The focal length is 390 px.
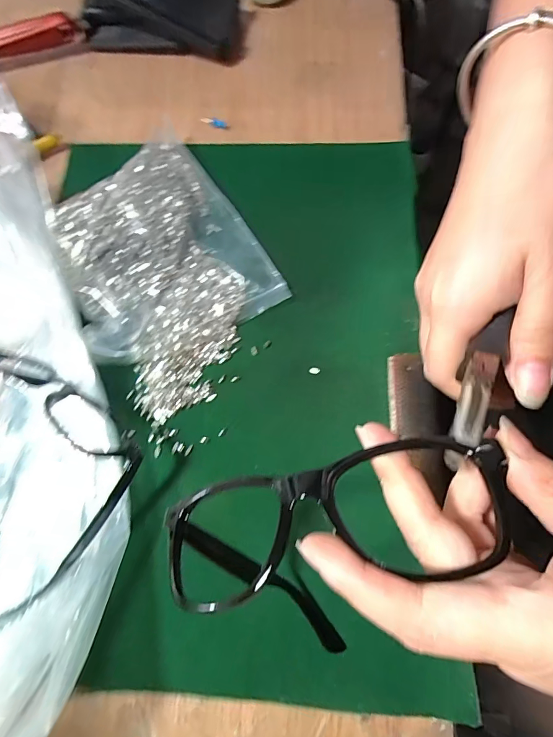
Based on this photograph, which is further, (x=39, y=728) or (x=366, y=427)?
(x=39, y=728)

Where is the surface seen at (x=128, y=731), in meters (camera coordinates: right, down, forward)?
(-0.090, 0.221, 0.238)

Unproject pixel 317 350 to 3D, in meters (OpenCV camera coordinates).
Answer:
(0.031, -0.014, 0.299)

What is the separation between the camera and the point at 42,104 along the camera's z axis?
379mm

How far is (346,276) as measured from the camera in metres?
0.315

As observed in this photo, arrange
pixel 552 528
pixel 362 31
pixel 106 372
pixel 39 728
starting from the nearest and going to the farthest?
pixel 552 528 → pixel 39 728 → pixel 106 372 → pixel 362 31

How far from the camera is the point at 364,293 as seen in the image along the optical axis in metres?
0.309

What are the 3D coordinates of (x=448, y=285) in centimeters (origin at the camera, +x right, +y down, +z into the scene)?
(7.1, -3.4, 16.1)

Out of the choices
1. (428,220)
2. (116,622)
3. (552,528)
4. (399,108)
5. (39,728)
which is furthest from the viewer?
(428,220)

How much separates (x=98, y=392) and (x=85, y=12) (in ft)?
1.278

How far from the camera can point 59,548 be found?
0.261m

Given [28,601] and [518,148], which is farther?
[28,601]

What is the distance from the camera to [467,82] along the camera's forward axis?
0.183 m

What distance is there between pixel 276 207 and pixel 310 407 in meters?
0.176

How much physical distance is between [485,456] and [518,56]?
0.156 m

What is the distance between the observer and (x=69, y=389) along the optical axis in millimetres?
256

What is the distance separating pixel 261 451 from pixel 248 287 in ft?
0.418

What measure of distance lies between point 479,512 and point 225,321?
8.45 inches

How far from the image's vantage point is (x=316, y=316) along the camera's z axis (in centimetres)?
30.5

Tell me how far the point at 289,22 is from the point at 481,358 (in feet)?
1.421

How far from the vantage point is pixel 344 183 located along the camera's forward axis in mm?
346

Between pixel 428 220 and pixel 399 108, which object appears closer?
pixel 399 108

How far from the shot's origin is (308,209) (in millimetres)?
341
